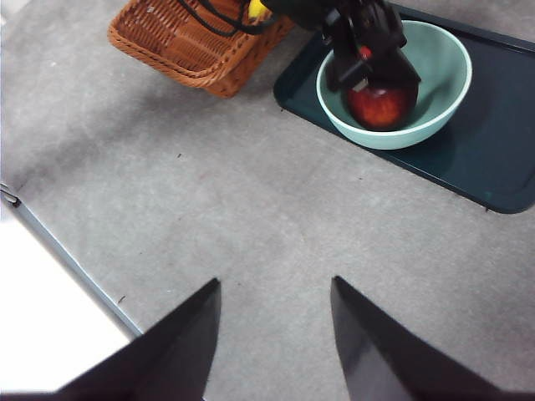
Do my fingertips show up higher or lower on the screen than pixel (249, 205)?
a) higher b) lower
b

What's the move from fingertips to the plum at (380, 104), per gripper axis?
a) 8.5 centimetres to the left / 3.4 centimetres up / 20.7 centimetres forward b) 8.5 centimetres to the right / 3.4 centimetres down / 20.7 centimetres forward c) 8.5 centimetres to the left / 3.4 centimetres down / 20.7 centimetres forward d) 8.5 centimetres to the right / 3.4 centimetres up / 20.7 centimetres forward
d

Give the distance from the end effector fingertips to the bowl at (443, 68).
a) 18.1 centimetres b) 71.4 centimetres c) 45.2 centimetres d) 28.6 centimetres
d

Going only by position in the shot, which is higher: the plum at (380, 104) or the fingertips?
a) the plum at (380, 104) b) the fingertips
a

